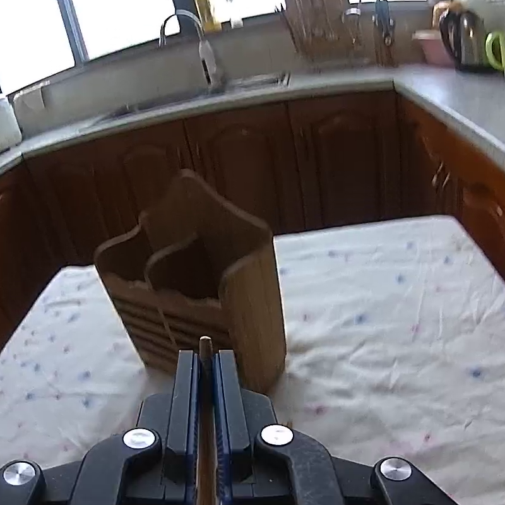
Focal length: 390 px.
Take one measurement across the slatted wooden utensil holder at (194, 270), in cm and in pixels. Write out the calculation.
Real span ≈ 19.6 cm
Edges: (139, 221), (279, 375)
Span in the image = sqrt((279 - 139)^2 + (375 - 221)^2) = 208 px
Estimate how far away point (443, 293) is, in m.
0.365
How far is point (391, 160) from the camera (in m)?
1.155
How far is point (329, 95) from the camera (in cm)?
109.8
